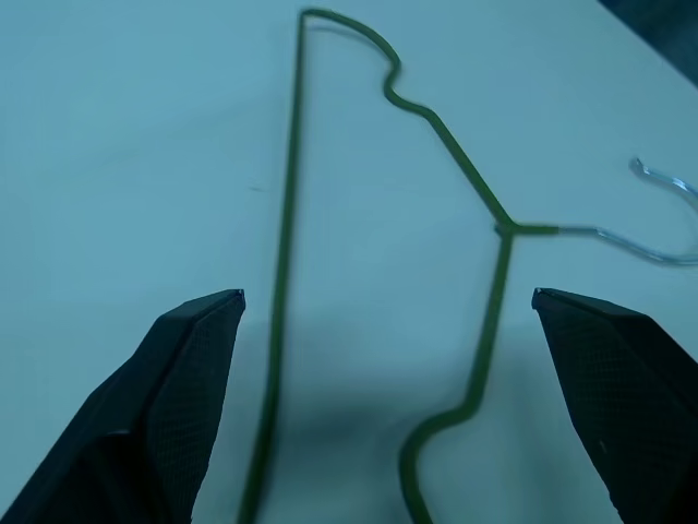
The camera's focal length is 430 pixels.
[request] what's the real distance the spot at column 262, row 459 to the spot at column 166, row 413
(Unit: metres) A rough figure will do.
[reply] About 0.06 m apart.
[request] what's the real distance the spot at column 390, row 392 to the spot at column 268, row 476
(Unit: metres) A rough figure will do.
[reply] About 0.04 m apart.
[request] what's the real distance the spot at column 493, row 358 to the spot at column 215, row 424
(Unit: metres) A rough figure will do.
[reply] About 0.09 m apart.
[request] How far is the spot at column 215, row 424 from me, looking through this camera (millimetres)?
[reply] The depth is 81 mm.
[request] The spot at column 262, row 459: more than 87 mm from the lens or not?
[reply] Yes
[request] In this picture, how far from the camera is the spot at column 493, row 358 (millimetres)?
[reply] Depth: 140 mm.
